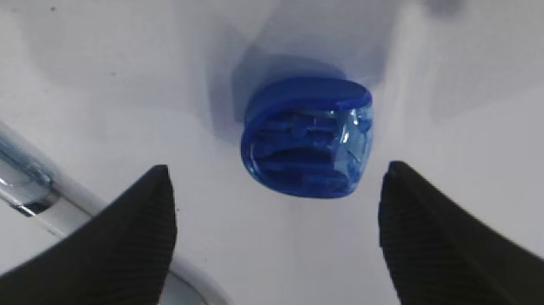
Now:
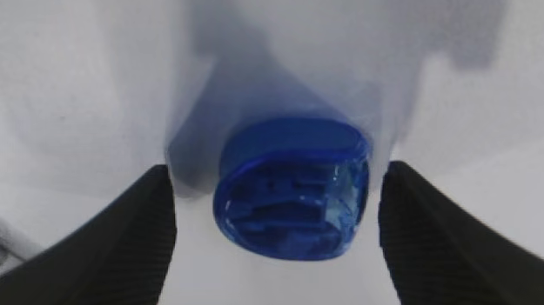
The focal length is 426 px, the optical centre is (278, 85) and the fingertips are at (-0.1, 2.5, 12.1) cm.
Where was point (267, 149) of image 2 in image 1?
[286, 98]
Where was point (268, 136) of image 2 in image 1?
[287, 89]
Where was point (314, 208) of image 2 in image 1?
[326, 153]
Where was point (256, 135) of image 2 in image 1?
[277, 89]
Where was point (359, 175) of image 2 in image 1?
[365, 124]
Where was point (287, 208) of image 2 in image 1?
[303, 153]
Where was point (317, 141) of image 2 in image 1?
[328, 92]
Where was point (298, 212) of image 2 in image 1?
[312, 155]
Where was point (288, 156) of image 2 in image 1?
[304, 104]
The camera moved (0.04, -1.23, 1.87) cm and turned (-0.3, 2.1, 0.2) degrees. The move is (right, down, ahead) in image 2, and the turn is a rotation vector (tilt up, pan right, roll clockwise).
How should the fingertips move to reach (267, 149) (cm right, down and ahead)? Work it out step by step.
Match in image 1: (286, 98)
Lens distortion: small
With the camera's turn undone = (286, 98) rotated by (0.3, -2.1, -0.2) degrees = (270, 96)
Disparity in y = 96 - 149 = -53 px
Pixels from centre = 96 - 85 = 11 px
Depth = (focal length · move down - pixels from centre · move ahead) / disparity = (426 · (-1.23) - 11 · 1.87) / (-53) = (-523.98 - 20.57) / (-53) = -544.55 / (-53) = 10.3 cm
Right of the camera = (x - centre x) · depth / focal length = (267 - 278) · 10.3 / 426 = -0.3 cm
Down from the camera = (y - centre y) · depth / focal length = (149 - 85) · 10.3 / 426 = 1.5 cm
Offset = (right, down, depth) - fingertips = (-0.3, 1.5, 10.3) - (-0.1, 2.5, 12.1) = (-0.2, -1.0, -1.8) cm
Between the fingers? maybe
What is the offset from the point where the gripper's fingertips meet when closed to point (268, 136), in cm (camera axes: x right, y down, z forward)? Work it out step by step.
Match in image 1: (287, 89)
Lens distortion: small
With the camera's turn undone = (287, 89) rotated by (0.3, -2.1, -0.2) degrees = (271, 87)
Disparity in y = 87 - 136 = -49 px
Pixels from centre = 87 - 85 = 2 px
Depth = (focal length · move down - pixels from centre · move ahead) / disparity = (426 · (-1.23) - 2 · 1.87) / (-49) = (-523.98 - 3.74) / (-49) = -527.72 / (-49) = 10.8 cm
Right of the camera = (x - centre x) · depth / focal length = (268 - 278) · 10.8 / 426 = -0.3 cm
Down from the camera = (y - centre y) · depth / focal length = (136 - 85) · 10.8 / 426 = 1.3 cm
Offset = (right, down, depth) - fingertips = (-0.3, 1.3, 10.8) - (-0.1, 2.5, 12.1) = (-0.2, -1.2, -1.3) cm
Between the fingers? maybe
